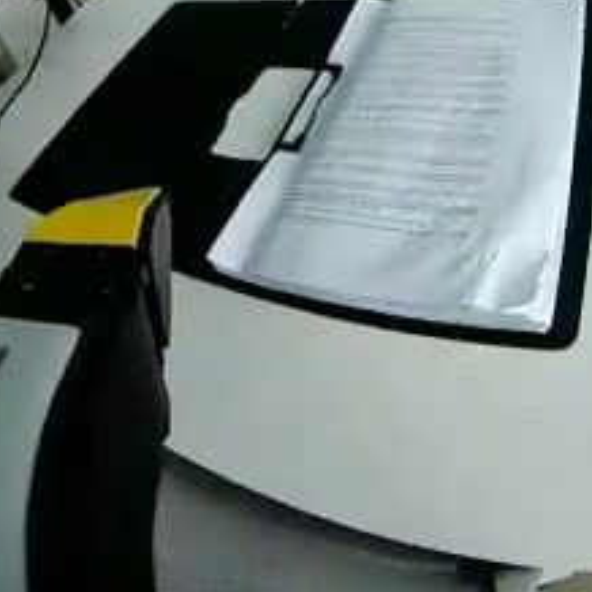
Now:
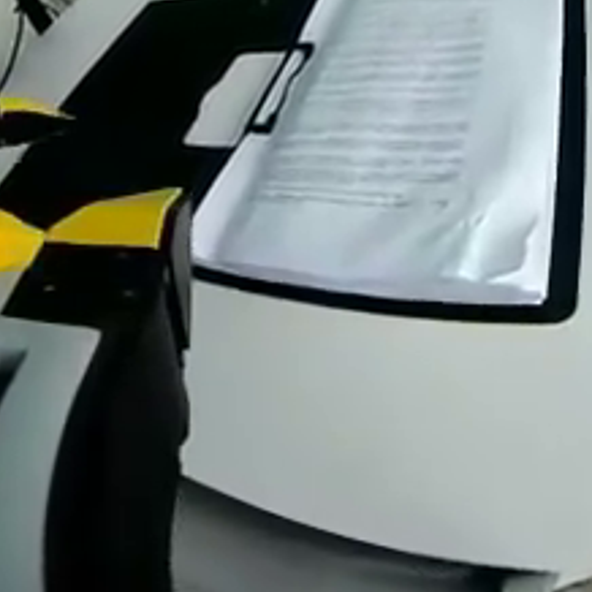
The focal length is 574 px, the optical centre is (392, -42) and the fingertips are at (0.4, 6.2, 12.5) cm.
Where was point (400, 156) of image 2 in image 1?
[424, 186]
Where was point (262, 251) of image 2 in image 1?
[289, 267]
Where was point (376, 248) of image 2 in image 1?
[399, 272]
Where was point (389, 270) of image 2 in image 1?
[411, 293]
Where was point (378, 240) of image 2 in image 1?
[402, 265]
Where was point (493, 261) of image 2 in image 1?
[506, 293]
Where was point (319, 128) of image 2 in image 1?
[346, 153]
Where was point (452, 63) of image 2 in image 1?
[476, 99]
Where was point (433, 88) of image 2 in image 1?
[457, 122]
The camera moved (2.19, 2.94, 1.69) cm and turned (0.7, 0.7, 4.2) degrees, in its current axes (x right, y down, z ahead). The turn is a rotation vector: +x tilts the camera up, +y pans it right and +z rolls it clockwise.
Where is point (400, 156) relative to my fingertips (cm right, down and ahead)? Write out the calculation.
Same point in image 1: (424, 186)
Lens distortion: too large to triangulate
Estimated depth ≈ 32.2 cm
Right of the camera ≈ 0.5 cm
Down from the camera ≈ 11.6 cm
From the fingertips = (right, down, depth) − fingertips = (0.5, 11.6, 32.2) − (0.4, 6.2, 12.5) = (0.1, 5.4, 19.7) cm
Between the fingers? no
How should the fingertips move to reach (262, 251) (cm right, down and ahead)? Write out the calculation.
Same point in image 1: (289, 267)
Lens distortion: too large to triangulate
Estimated depth ≈ 28.6 cm
Right of the camera ≈ -7.3 cm
Down from the camera ≈ 16.4 cm
From the fingertips = (right, down, depth) − fingertips = (-7.3, 16.4, 28.6) − (0.4, 6.2, 12.5) = (-7.7, 10.2, 16.1) cm
Between the fingers? no
